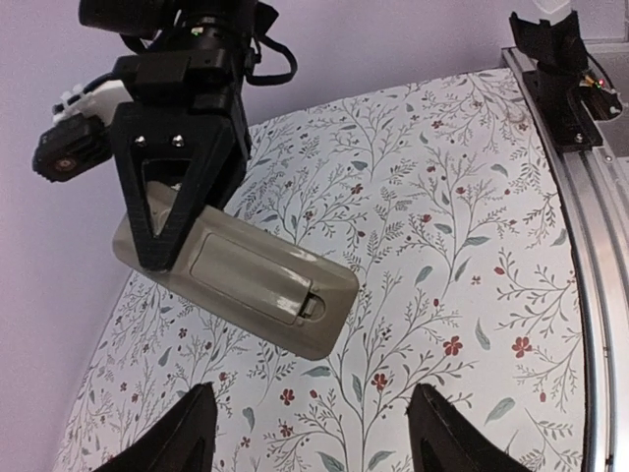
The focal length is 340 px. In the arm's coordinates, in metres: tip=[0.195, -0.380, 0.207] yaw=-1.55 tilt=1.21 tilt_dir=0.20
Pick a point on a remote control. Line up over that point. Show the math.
Remote control: pixel (247, 276)
Going straight down, the gripper lands at: (418, 444)
Offset right in the image ≈ -0.037 m
Offset up in the image ≈ 0.063 m
Image right, in the arm's axes = (cos(yaw), sin(yaw)) = (cos(-1.55), sin(-1.55)) = (0.021, -1.000)
Image up, in the arm's axes = (-sin(yaw), cos(yaw)) = (1.000, 0.021)
Move = offset right × image right + offset up × image up = -0.037 × (0.021, -1.000) + 0.063 × (1.000, 0.021) = (0.062, 0.038) m
Goal = tip + move = (0.195, -0.380) + (0.062, 0.038) = (0.257, -0.342) m
Distance to move = √(0.062² + 0.038²) = 0.073 m
Lined up to begin with (within 0.02 m)? 0.073 ≥ 0.02, so no
